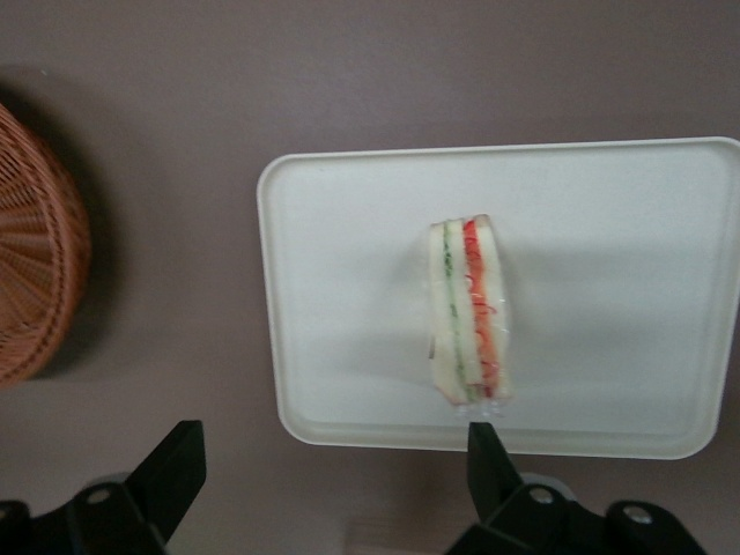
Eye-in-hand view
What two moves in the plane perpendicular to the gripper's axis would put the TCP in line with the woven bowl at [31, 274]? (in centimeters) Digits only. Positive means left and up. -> +30.4, +1.8
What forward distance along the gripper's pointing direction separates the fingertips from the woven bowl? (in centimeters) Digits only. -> 25.9
